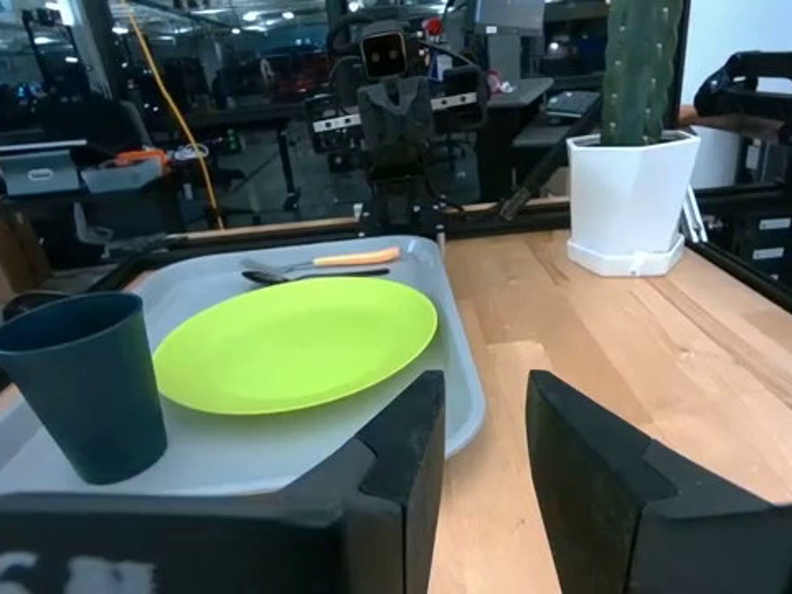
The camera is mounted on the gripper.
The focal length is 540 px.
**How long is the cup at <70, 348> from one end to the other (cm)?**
approximately 11.9 cm

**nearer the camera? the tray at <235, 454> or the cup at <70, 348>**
the cup

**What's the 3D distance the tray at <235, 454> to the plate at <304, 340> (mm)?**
approximately 150 mm

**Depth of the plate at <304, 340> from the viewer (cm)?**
approximately 49.2 cm

